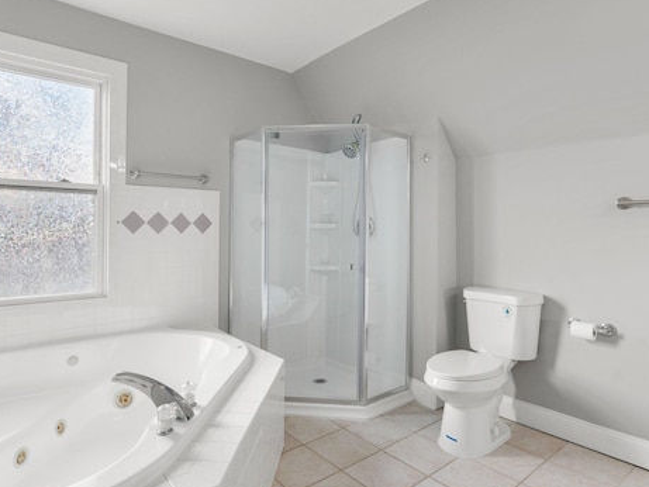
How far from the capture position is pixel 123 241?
99.6 inches

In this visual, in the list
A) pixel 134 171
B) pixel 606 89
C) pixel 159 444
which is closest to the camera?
pixel 159 444

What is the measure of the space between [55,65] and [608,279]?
3184 mm

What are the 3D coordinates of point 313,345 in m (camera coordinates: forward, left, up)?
(3.07, 0.09, -0.72)

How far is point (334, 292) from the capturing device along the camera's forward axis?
3.04 metres

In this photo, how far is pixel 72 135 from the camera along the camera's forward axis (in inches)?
95.0

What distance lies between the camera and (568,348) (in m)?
2.50

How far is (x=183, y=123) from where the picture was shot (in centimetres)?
276

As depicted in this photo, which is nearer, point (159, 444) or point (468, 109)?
point (159, 444)

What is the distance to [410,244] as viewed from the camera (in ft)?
9.86

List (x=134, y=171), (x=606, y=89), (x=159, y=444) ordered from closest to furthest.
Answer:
1. (x=159, y=444)
2. (x=606, y=89)
3. (x=134, y=171)

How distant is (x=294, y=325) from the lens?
3.03 meters

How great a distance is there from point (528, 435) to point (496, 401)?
0.34 metres

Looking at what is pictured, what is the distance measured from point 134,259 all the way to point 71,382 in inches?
29.4

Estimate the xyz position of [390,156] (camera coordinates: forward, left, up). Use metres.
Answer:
(2.91, -0.44, 0.58)

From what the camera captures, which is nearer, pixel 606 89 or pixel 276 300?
pixel 606 89

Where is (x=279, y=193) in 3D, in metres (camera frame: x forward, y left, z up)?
(2.91, 0.31, 0.34)

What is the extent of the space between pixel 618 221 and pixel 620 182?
0.20 metres

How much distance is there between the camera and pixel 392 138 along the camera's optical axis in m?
2.90

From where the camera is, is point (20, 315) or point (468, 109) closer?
point (20, 315)

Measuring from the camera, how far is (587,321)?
2.41 m

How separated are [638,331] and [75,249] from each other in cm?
305

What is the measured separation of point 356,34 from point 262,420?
2.26 metres
